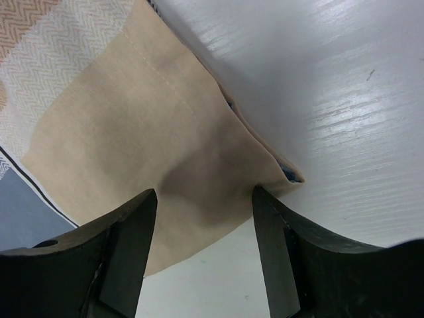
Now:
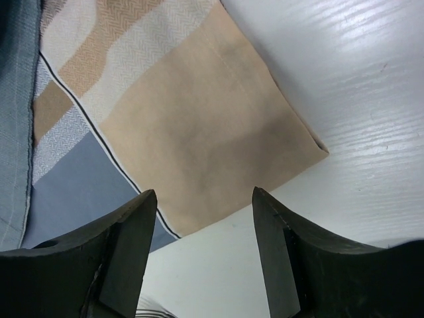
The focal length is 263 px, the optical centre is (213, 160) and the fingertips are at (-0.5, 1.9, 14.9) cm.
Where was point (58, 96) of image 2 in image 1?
out of view
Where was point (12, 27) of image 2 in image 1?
out of view
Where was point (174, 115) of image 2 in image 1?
[108, 147]
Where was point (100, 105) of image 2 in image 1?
[16, 135]
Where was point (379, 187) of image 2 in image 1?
[367, 215]
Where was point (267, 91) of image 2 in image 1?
[221, 113]
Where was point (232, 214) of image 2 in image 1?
[198, 252]
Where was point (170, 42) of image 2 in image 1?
[86, 54]
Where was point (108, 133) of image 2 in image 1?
[33, 169]
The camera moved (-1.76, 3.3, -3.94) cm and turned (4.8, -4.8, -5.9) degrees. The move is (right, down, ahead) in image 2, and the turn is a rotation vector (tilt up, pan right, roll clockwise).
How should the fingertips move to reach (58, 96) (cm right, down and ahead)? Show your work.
In image 1: out of view, so can't triangulate
Depth ≈ 22.1 cm
Right of the camera ≈ -13.2 cm
Down from the camera ≈ -5.5 cm
From the fingertips = (right, down, depth) - fingertips = (-13.2, -5.5, 22.1) - (-0.5, 1.9, 14.9) = (-12.7, -7.4, 7.2) cm
Would closing now pinch that exact spot? no
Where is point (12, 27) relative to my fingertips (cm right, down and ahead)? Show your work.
In image 1: out of view, so can't triangulate
Depth ≈ 20.6 cm
Right of the camera ≈ -16.0 cm
Down from the camera ≈ -10.6 cm
From the fingertips = (right, down, depth) - fingertips = (-16.0, -10.6, 20.6) - (-0.5, 1.9, 14.9) = (-15.5, -12.5, 5.7) cm
Would closing now pinch that exact spot? no
